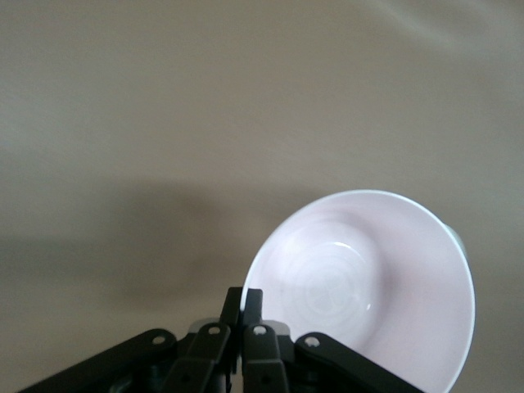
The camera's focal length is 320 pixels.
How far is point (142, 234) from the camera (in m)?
0.291
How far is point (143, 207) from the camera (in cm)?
28.9
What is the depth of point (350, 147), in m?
0.345
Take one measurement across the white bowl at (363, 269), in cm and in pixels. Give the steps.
Real span ≈ 10.6 cm
Edges: (269, 237), (473, 317)
Span in pixels = sqrt((473 - 269)^2 + (317 - 237)^2) = 219 px
